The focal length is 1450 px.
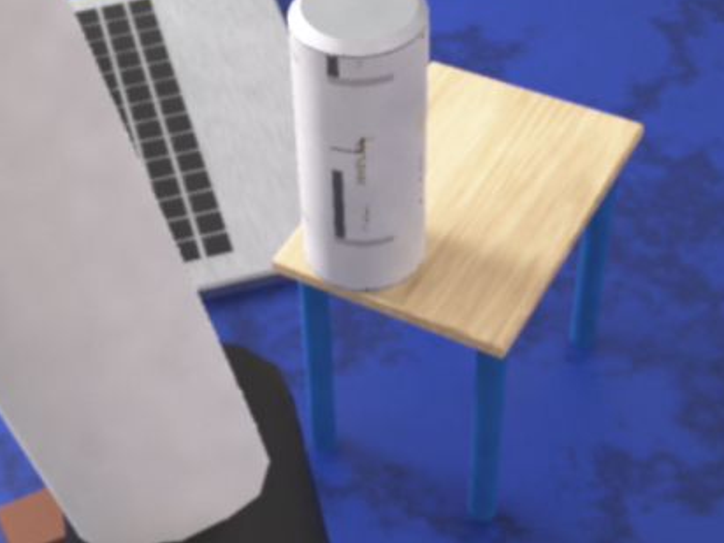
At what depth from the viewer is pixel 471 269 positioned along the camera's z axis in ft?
2.095

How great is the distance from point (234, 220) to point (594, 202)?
0.848 ft

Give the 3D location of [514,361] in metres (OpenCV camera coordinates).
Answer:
(0.081, 0.048, 0.790)

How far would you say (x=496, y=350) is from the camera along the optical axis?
2.004 ft

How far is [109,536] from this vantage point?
455 mm

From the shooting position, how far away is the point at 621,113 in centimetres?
93.1

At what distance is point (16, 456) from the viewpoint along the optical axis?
0.751 metres

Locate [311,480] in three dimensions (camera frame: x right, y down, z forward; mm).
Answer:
(-18, 74, 517)

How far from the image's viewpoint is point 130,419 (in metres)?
0.411

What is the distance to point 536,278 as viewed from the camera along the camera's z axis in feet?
2.081

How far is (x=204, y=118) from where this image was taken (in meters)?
0.919

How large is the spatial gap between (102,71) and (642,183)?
35.5 centimetres

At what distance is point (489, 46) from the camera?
98.2 centimetres

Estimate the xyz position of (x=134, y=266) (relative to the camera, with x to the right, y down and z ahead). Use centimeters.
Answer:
(-6.0, -0.1, 38.4)
